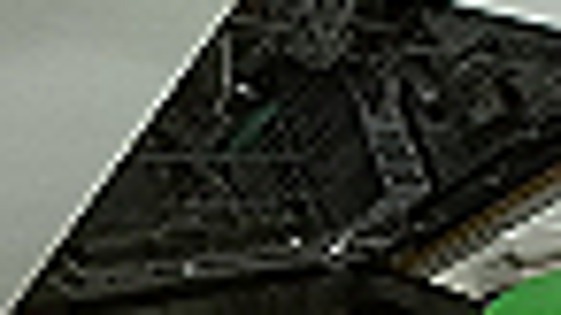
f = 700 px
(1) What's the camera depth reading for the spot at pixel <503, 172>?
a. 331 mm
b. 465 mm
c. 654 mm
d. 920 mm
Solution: d
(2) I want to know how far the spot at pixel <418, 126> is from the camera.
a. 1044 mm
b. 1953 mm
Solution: a
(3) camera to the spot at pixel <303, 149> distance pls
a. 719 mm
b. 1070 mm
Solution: b
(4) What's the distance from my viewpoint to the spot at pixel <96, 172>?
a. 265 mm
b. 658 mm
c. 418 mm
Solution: c
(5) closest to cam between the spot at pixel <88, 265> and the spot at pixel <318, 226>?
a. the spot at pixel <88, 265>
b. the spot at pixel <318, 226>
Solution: a
